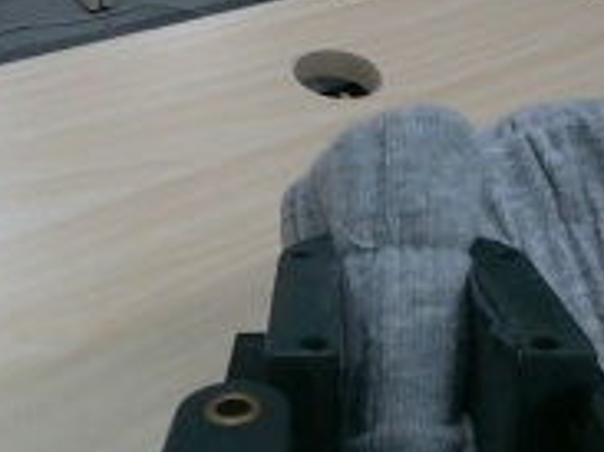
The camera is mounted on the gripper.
Q1. distance camera the spot at [361, 160]
A1. 0.137 meters

Q2. How far back from the lens is the spot at [424, 70]?
A2. 0.416 meters

Q3. How far is the spot at [424, 70] away from the spot at [516, 160]?
A3. 0.279 meters

